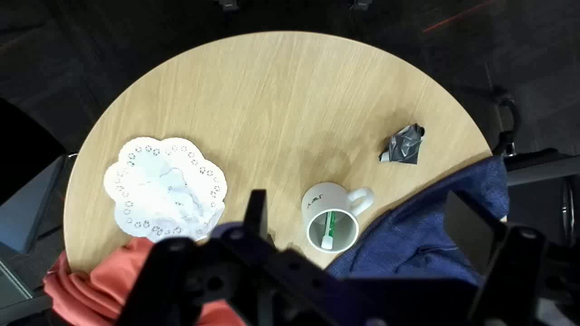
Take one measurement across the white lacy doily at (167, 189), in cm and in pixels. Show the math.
Actual size ≈ 22.8 cm
Opposite edges: (105, 188), (226, 191)
Size in the image = √((226 - 105)² + (191 - 188)²) = 121 px
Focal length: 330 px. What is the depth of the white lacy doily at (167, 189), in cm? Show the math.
Depth = focal length · actual size / size in the image = 330 · 22.8 / 121 = 62.2 cm
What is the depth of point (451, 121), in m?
0.604
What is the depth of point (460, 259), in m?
0.672
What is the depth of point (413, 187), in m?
0.648
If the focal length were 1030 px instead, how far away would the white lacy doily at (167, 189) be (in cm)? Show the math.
Depth = focal length · actual size / size in the image = 1030 · 22.8 / 121 = 194.1 cm
